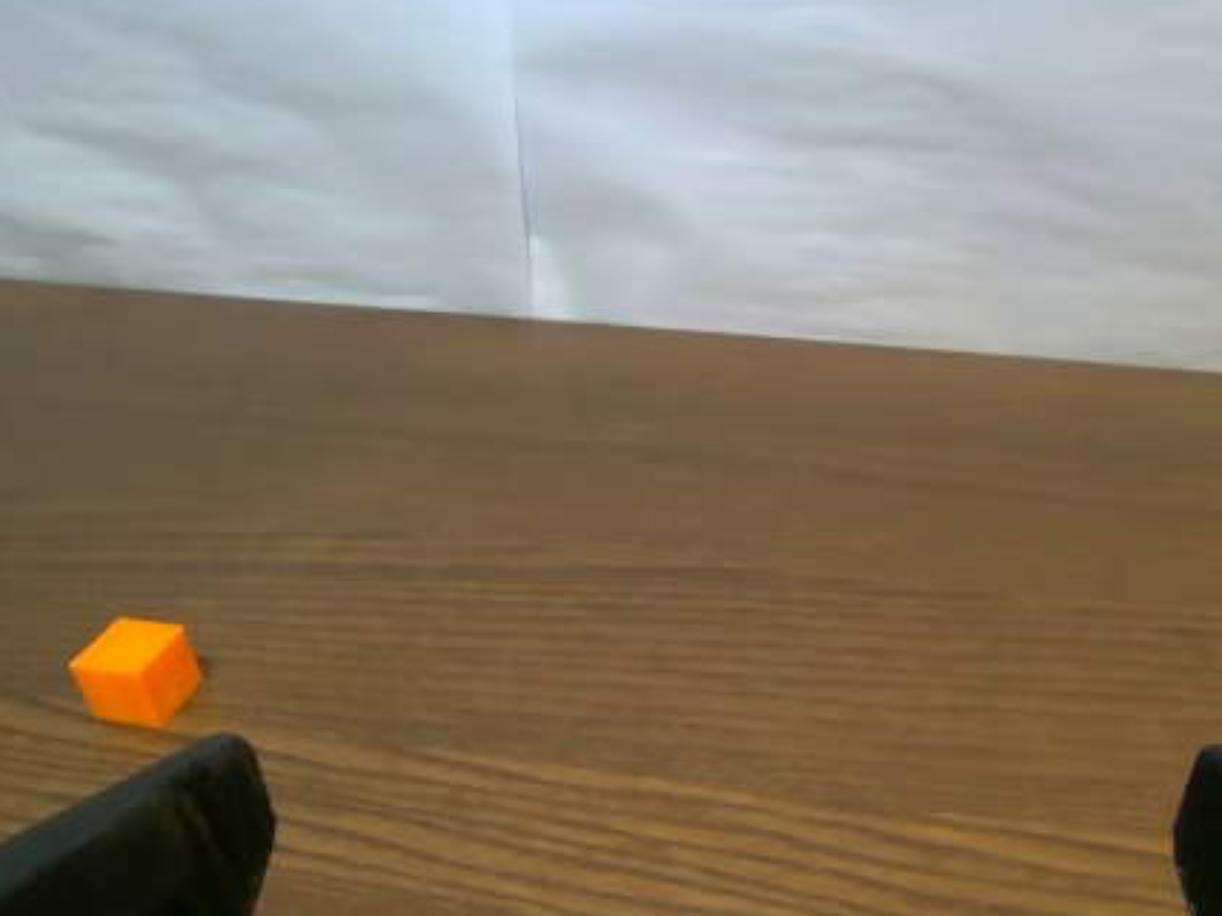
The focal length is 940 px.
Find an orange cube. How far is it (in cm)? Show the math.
Location: (135, 671)
Opposite edges: (94, 713), (185, 630)
Span in the image = sqrt((185 - 94)^2 + (713 - 630)^2) = 123 px
Physical span: about 4.2 cm
Distance = focal length * physical span / span in the image = 940 * 4.2 / 123 = 32.1 cm
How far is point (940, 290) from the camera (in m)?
0.604
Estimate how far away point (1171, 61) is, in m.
0.514
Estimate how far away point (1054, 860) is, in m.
0.291
